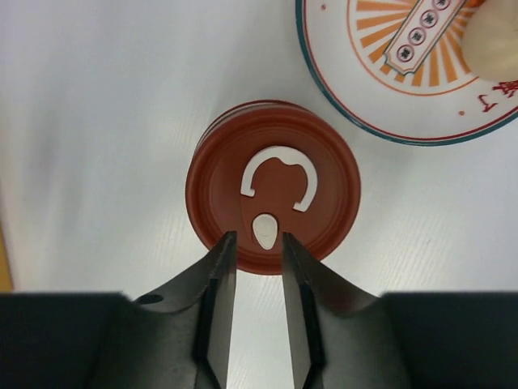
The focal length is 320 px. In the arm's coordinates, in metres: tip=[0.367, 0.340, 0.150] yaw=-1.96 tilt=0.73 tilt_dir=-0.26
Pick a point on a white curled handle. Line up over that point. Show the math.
White curled handle: pixel (290, 157)
Where the gripper would land: (270, 213)
Offset right in the picture ≈ 0.013 m
Offset up in the picture ≈ 0.037 m
Picture right, in the arm's axes = (cos(yaw), sin(yaw)) = (cos(-1.96), sin(-1.96)) = (-0.379, -0.925)
Picture up, in the arm's axes = (-sin(yaw), cos(yaw)) = (0.925, -0.379)
Move = offset right × picture right + offset up × picture up = 0.013 × (-0.379, -0.925) + 0.037 × (0.925, -0.379) = (0.029, -0.026) m
New position = tip + move = (0.367, 0.340) + (0.029, -0.026) = (0.396, 0.314) m
Length of the move = √(0.029² + (-0.026)²) = 0.039 m
Lined up before moving (within 0.02 m)? 0.039 ≥ 0.02, so no
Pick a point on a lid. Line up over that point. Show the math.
Lid: pixel (272, 172)
Where the gripper would land: (270, 213)
Offset right in the picture ≈ 0.002 m
Offset up in the picture ≈ 0.028 m
Picture right, in the arm's axes = (cos(yaw), sin(yaw)) = (cos(-1.96), sin(-1.96)) = (-0.379, -0.925)
Picture up, in the arm's axes = (-sin(yaw), cos(yaw)) = (0.925, -0.379)
Move = offset right × picture right + offset up × picture up = 0.002 × (-0.379, -0.925) + 0.028 × (0.925, -0.379) = (0.025, -0.012) m
New position = tip + move = (0.367, 0.340) + (0.025, -0.012) = (0.392, 0.328) m
Length of the move = √(0.025² + (-0.012)²) = 0.028 m
Lined up before moving (within 0.02 m)? 0.028 ≥ 0.02, so no
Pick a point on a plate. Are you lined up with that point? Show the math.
Plate: pixel (384, 58)
Where the gripper would land: (270, 213)
Offset right in the picture ≈ 0.084 m
Offset up in the picture ≈ 0.110 m
Picture right, in the arm's axes = (cos(yaw), sin(yaw)) = (cos(-1.96), sin(-1.96)) = (-0.379, -0.925)
Picture up, in the arm's axes = (-sin(yaw), cos(yaw)) = (0.925, -0.379)
Move = offset right × picture right + offset up × picture up = 0.084 × (-0.379, -0.925) + 0.110 × (0.925, -0.379) = (0.070, -0.119) m
New position = tip + move = (0.367, 0.340) + (0.070, -0.119) = (0.437, 0.221) m
Length of the move = √(0.070² + (-0.119)²) = 0.138 m
Lined up (within 0.02 m)? 0.138 ≥ 0.02, so no
